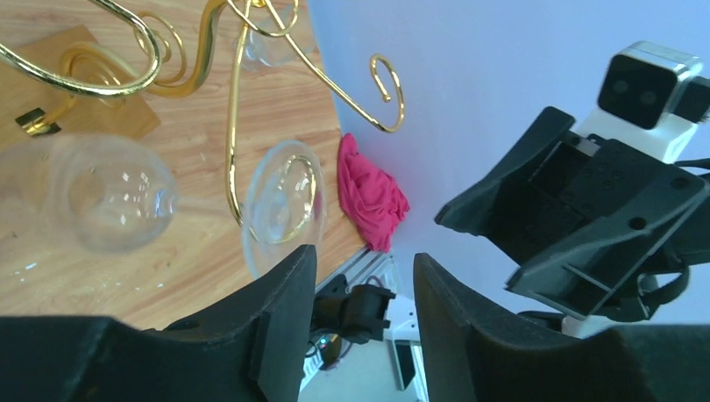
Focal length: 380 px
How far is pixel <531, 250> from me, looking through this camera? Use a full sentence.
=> From the lens, pixel <531, 250> is about 25.1 centimetres away.
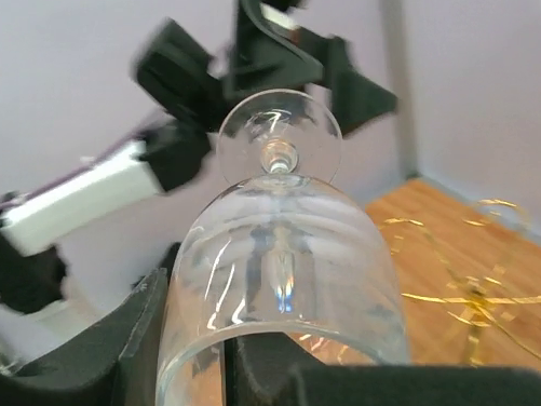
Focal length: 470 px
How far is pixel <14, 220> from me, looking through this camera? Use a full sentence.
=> From the lens, pixel <14, 220> is about 47.5 centimetres away.
